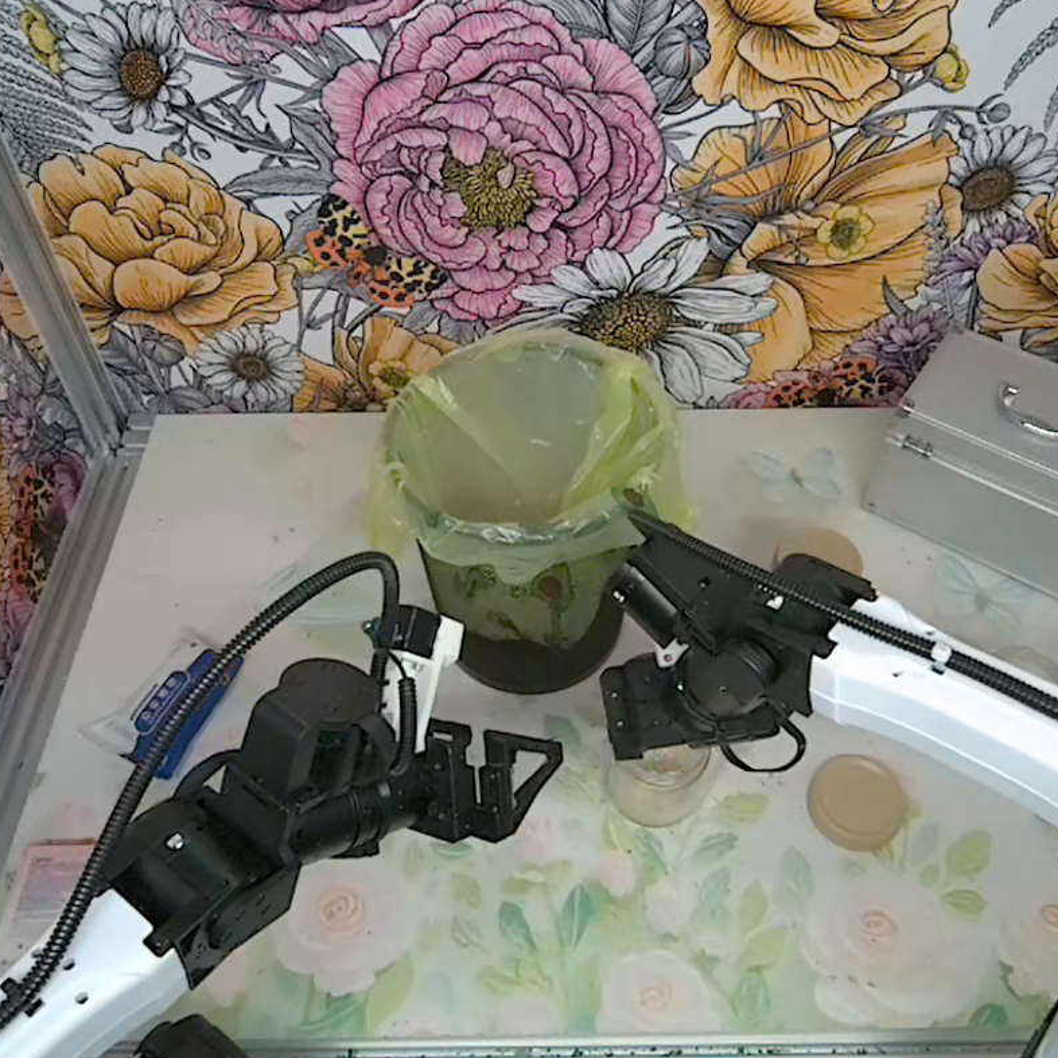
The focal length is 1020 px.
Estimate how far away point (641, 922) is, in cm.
85.9
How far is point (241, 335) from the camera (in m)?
1.183
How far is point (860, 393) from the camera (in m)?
1.265
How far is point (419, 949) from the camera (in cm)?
84.7
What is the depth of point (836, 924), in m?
0.857
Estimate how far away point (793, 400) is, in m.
1.272
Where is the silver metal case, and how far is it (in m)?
(1039, 470), 0.984 m
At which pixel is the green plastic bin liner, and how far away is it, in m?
(531, 456), 0.941 m
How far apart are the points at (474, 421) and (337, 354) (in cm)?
35.6
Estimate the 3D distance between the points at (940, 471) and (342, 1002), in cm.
74.5
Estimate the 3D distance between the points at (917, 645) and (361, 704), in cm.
30.5
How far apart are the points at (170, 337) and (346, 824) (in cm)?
76.5
